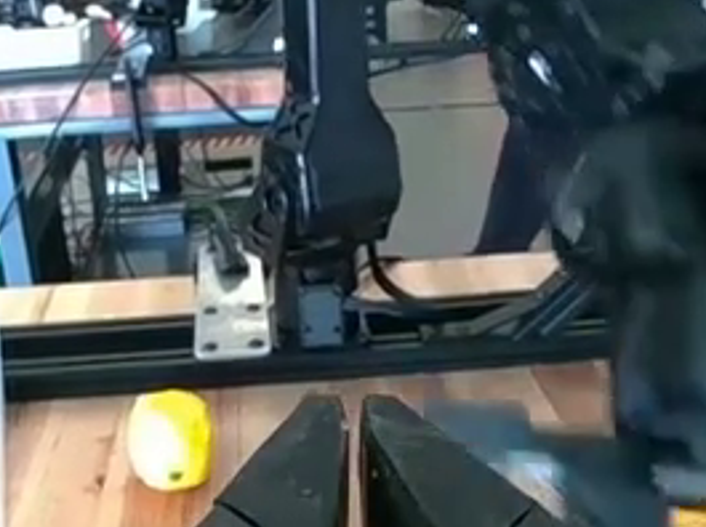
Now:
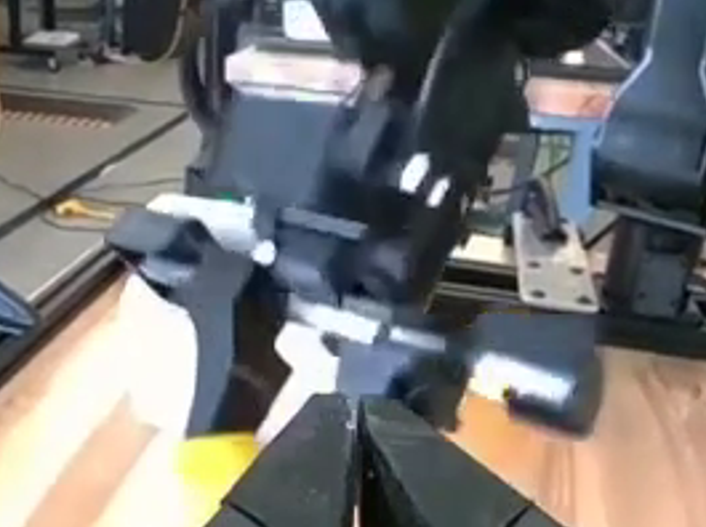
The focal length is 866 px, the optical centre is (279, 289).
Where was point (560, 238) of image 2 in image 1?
[241, 271]
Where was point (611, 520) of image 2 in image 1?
out of view
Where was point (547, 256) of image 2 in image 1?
[225, 297]
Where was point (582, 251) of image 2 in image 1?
[261, 283]
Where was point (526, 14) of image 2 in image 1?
moved
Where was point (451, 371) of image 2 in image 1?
moved
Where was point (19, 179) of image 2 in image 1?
out of view
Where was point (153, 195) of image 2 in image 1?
out of view
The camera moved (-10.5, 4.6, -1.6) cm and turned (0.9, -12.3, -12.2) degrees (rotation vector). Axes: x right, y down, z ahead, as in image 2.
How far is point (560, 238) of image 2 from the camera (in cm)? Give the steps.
Match in image 1: (241, 271)
Lens distortion: small
Without the rotation = (241, 271) rotated by (-0.9, 12.3, 12.2) degrees = (430, 297)
Shift in x = 430 − 560 = -130 px
Pixels from centre = 430 − 279 = 151 px
Depth = (focal length × move right − pixels from centre × move ahead) ÷ shift = (866 × (-10.5) − 151 × (-1.6)) ÷ (-130) = (-9093 − (-241.6)) ÷ (-130) = -8851.4 ÷ (-130) = 68.1 cm
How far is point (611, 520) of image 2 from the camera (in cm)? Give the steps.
Match in image 1: out of view, so can't triangulate
Depth by eye ≈ 39.8 cm
